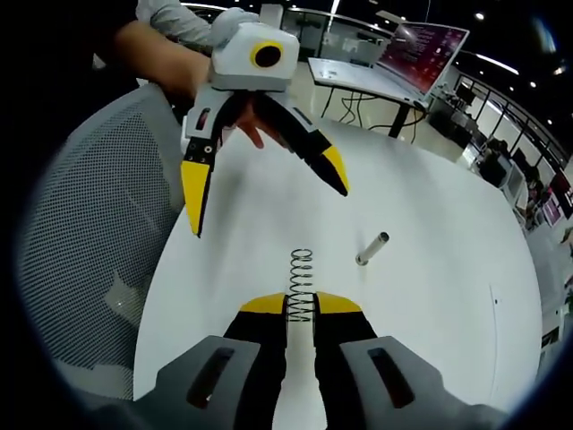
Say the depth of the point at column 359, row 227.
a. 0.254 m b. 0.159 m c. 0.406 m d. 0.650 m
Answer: a
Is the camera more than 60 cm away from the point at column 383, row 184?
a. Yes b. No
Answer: b
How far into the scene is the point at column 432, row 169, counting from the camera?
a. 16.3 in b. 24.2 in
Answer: a
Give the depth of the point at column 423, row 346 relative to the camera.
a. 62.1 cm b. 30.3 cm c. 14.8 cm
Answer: c
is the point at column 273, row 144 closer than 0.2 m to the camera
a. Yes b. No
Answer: b
